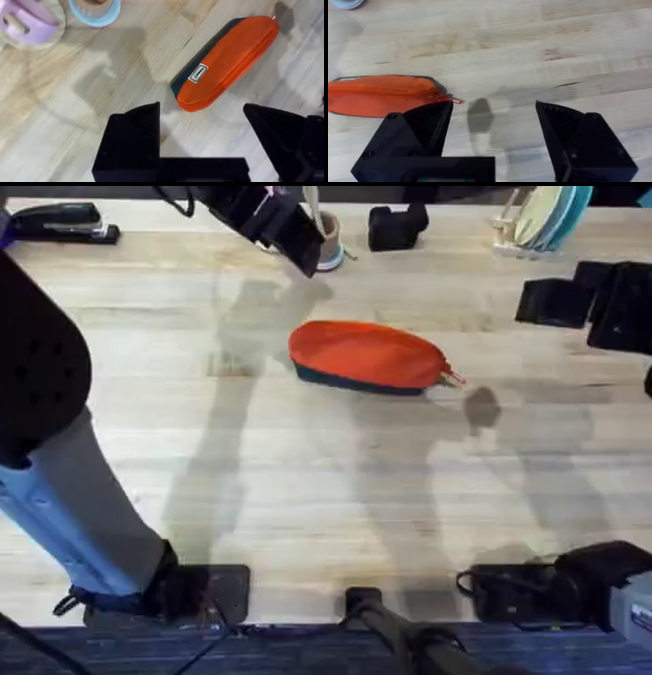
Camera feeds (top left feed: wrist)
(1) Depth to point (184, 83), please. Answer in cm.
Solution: 34.0
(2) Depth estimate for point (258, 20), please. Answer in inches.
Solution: 12.8
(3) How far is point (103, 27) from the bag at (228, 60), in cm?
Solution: 22.0
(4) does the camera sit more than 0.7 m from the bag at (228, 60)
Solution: no
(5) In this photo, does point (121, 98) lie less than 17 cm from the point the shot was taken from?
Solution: no
